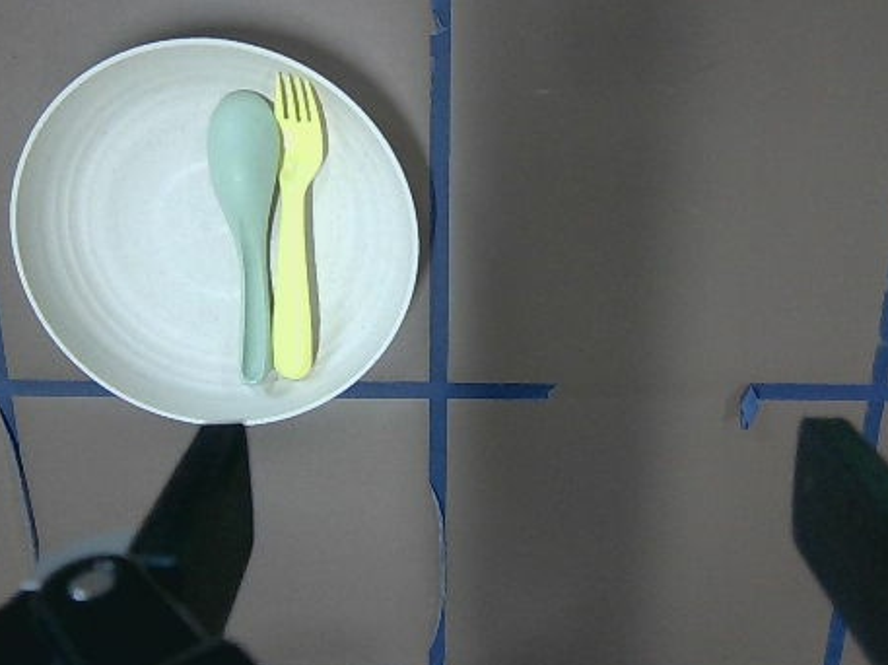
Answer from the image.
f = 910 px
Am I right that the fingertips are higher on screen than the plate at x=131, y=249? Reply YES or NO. NO
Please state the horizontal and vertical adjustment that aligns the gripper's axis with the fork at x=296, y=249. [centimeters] 9.9 cm to the left, 3.7 cm down
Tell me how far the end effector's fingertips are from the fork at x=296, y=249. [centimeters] 31.7 cm
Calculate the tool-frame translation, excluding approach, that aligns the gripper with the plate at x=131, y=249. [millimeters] 188 mm to the left, 40 mm down
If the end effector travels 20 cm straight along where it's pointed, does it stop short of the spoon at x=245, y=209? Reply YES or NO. YES
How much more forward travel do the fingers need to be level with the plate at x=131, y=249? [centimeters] 31.0 cm
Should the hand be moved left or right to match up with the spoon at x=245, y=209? left
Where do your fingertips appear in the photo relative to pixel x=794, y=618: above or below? above
